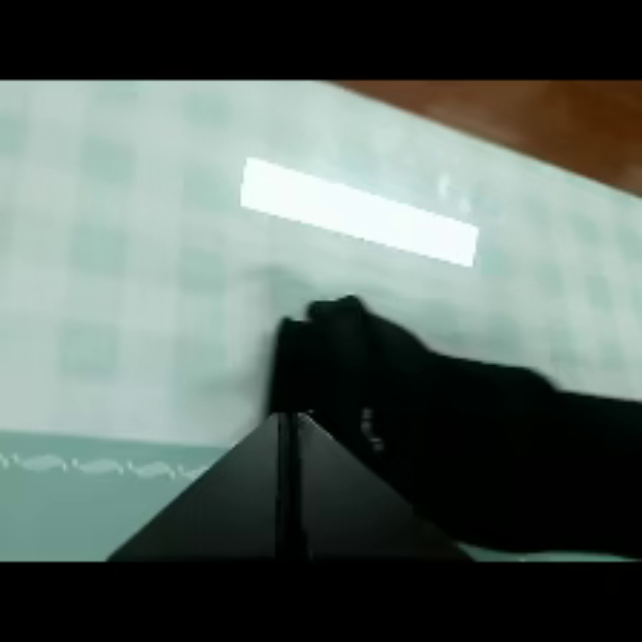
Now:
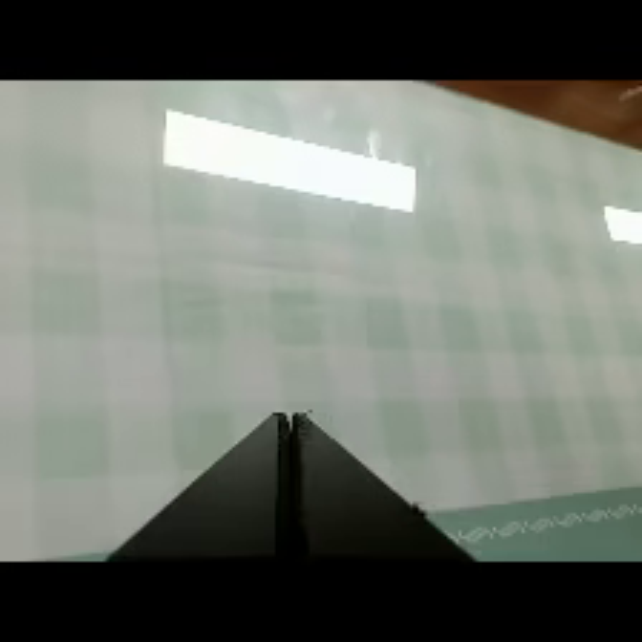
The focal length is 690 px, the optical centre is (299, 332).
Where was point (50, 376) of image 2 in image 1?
[189, 328]
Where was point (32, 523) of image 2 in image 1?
[171, 429]
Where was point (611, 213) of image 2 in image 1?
out of view
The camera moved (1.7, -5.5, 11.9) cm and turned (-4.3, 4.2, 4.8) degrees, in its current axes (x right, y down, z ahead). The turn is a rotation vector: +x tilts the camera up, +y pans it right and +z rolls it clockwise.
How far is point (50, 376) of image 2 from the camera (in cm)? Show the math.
Same point in image 1: (189, 328)
Lens distortion: small
Corrected for the turn = (189, 328) rotated by (4.3, -4.2, -4.8) degrees = (134, 287)
Parallax in y = 287 - 376 = -89 px
Pixels from centre = 287 - 332 = -45 px
Depth = (focal length × move down - pixels from centre × move ahead) / parallax = (690 × (-5.5) - (-45) × 11.9) / (-89) = (-3795 - (-535.5)) / (-89) = -3259.5 / (-89) = 36.6 cm
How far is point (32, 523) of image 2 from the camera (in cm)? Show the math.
Same point in image 1: (171, 429)
Lens distortion: small
Corrected for the turn = (171, 429) rotated by (4.3, -4.2, -4.8) degrees = (126, 390)
Parallax in y = 390 - 523 = -133 px
Pixels from centre = 390 - 332 = 58 px
Depth = (focal length × move down - pixels from centre × move ahead) / parallax = (690 × (-5.5) - 58 × 11.9) / (-133) = (-3795 - 690.2) / (-133) = -4485.2 / (-133) = 33.7 cm
